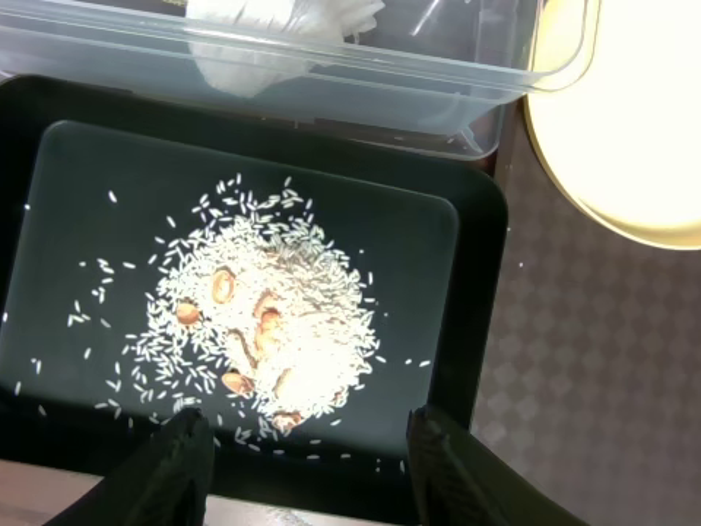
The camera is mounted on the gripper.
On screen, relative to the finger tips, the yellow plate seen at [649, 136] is higher.
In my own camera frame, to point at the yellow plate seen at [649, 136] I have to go up.
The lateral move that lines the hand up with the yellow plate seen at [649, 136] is 8.3 inches to the right.
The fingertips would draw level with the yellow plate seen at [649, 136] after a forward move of 8.7 inches.
